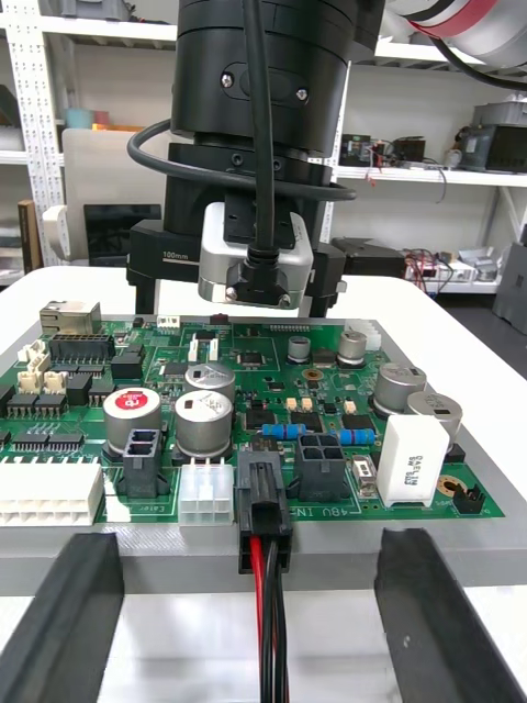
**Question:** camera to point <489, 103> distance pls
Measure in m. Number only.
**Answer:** 2.478

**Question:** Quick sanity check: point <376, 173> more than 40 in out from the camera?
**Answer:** yes

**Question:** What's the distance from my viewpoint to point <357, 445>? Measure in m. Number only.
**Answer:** 0.144

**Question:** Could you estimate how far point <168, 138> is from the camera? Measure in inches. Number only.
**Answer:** 67.1

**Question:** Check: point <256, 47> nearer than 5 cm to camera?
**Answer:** no

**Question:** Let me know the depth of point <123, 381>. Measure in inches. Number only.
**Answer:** 7.1

